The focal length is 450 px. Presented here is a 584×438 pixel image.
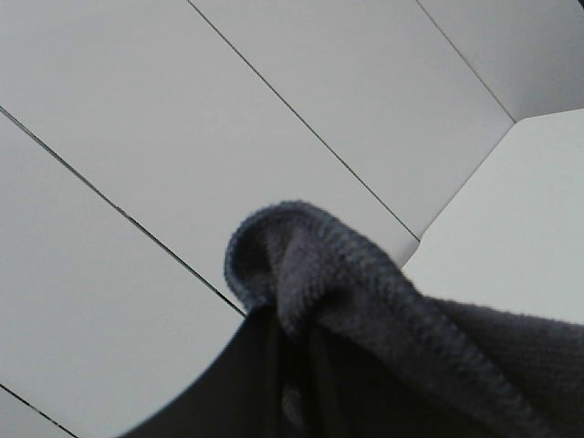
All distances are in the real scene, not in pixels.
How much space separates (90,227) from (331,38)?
596 mm

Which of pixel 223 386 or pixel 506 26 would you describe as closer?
pixel 223 386

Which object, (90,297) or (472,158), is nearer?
(90,297)

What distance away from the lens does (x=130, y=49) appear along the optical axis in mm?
797

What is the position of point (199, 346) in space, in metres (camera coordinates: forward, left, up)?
(0.813, 0.164, -0.264)

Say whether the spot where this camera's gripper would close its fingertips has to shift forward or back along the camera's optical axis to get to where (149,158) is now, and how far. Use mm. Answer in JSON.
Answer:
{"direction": "forward", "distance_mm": 670}

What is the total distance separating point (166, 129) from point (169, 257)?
0.229m

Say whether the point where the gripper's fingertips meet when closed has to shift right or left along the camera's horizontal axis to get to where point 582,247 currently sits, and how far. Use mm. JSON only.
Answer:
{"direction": "right", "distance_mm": 431}

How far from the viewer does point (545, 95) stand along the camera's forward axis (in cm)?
115.6

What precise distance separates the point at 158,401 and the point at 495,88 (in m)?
1.001

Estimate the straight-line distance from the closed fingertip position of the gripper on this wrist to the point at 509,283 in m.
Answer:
0.717

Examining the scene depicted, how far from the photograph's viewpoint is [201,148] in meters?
0.826

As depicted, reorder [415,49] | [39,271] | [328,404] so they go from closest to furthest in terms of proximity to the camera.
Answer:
[328,404]
[39,271]
[415,49]

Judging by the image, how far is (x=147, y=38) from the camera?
809 mm

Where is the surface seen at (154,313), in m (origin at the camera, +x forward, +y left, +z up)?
(0.787, 0.236, -0.199)

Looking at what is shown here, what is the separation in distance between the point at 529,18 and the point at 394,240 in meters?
0.677

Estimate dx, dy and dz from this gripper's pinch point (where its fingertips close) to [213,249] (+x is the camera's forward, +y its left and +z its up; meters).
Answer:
(0.706, 0.142, -0.061)

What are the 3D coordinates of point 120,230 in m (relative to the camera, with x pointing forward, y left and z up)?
(0.773, 0.290, -0.053)

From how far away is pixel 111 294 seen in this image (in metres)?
0.765

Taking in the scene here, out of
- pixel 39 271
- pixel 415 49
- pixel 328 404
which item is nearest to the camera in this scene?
pixel 328 404

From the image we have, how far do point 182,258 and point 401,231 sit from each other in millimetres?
475

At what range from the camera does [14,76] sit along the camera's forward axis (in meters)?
0.730

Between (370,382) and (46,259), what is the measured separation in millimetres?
785

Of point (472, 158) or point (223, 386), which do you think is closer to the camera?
point (223, 386)

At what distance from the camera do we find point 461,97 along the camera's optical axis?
1.058m

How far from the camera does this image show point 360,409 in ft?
0.214

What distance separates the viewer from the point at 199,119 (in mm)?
830
